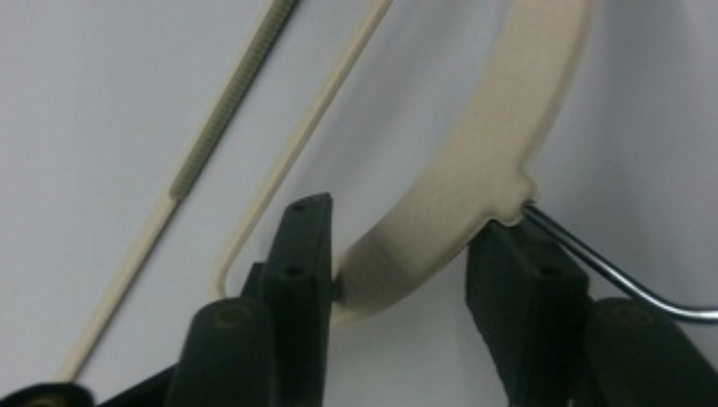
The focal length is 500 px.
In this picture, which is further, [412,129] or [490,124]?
[412,129]

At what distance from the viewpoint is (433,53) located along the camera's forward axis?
147 millimetres

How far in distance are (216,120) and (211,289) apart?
0.214ft

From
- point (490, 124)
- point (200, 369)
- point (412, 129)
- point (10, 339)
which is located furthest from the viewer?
point (10, 339)

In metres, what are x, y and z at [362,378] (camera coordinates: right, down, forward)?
(0.001, 0.050, 0.143)

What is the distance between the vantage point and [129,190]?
0.715ft

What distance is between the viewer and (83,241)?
0.758 ft

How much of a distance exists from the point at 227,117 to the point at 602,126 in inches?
5.20

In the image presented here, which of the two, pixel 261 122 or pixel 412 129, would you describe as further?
pixel 261 122

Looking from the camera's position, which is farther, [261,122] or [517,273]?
[261,122]

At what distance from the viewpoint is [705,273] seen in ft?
0.34

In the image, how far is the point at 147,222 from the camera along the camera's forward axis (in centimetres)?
20.7

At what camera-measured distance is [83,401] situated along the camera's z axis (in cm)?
5.7

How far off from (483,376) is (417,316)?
23mm

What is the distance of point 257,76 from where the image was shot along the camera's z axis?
0.19 meters

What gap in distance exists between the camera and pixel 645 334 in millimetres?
64

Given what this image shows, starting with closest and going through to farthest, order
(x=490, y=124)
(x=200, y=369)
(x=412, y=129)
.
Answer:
(x=200, y=369), (x=490, y=124), (x=412, y=129)

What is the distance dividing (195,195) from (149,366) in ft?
0.23

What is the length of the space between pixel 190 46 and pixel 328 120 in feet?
0.28

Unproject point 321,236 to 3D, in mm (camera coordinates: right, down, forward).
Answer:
(-7, 6, 88)

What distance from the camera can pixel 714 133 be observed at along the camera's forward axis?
0.11m

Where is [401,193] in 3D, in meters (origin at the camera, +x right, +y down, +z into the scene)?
(0.012, -0.003, 0.146)

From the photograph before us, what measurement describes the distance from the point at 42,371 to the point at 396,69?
0.21 meters
